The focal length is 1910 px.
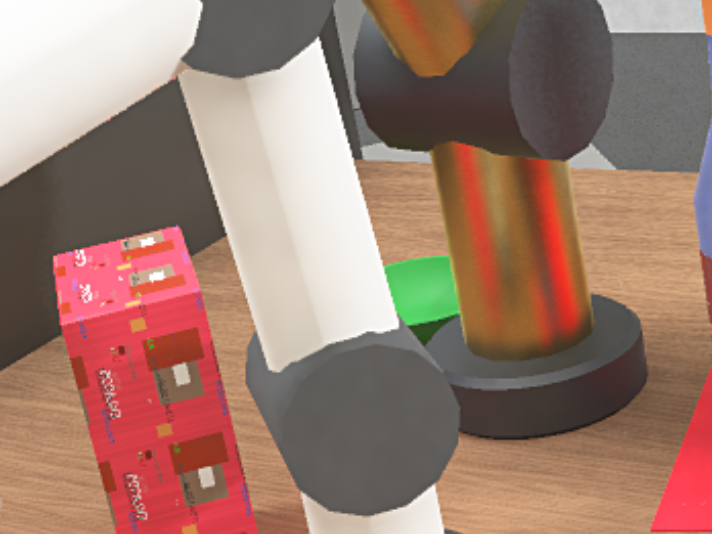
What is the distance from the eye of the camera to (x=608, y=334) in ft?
3.254

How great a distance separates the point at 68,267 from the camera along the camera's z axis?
88.1 centimetres

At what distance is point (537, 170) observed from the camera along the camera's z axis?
0.950 m

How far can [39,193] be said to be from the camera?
4.010 feet

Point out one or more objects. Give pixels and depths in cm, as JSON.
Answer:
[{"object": "box", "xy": [160, 428], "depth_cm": 83.7}]

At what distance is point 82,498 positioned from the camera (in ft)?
3.319

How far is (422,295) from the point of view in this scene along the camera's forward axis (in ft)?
3.823

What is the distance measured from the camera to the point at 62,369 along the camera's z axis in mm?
1189
